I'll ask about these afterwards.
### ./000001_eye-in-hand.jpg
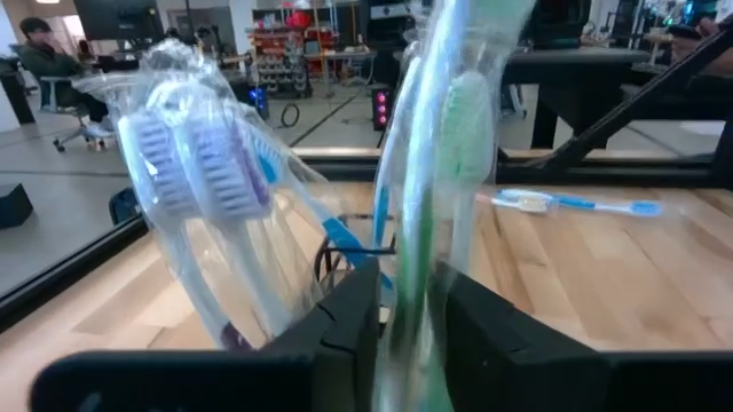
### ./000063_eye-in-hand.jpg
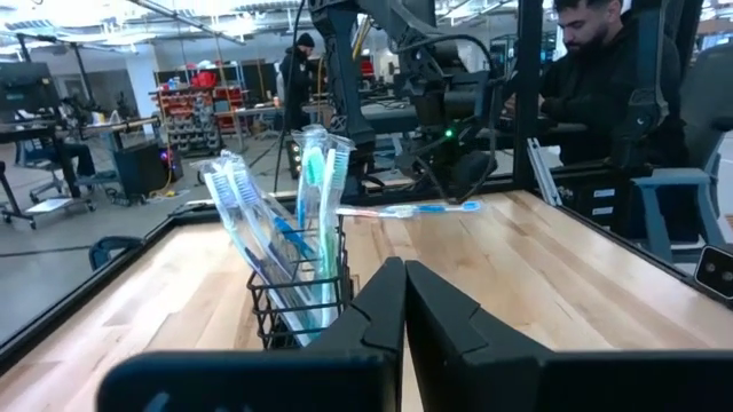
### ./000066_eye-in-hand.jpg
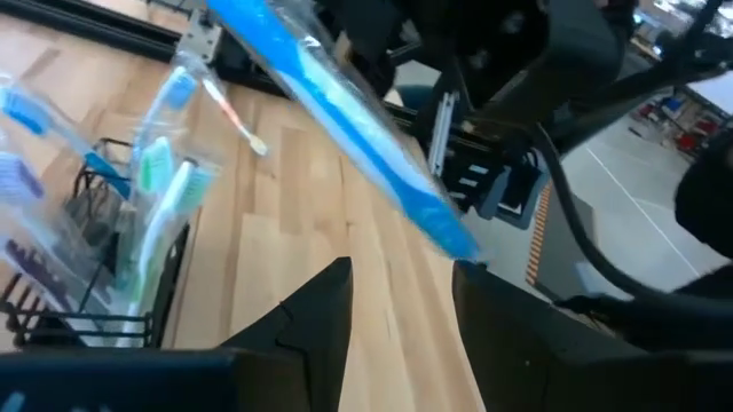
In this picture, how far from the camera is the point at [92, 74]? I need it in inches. 19.5
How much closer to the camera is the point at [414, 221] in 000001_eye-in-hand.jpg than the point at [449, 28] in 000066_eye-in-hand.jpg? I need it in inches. 2.3
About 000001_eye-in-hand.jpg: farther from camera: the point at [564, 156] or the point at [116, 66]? point at [116, 66]
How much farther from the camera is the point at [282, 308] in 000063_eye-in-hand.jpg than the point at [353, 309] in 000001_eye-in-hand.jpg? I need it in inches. 9.7
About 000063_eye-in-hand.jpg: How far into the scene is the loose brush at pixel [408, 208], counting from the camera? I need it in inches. 28.4
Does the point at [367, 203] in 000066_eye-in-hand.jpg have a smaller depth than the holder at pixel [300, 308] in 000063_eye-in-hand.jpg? nope
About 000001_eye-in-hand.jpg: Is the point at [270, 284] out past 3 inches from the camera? yep
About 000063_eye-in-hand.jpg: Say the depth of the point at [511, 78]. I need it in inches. 28.2
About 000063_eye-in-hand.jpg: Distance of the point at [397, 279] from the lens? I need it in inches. 3.5
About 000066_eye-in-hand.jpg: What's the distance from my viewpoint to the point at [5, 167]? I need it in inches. 6.4
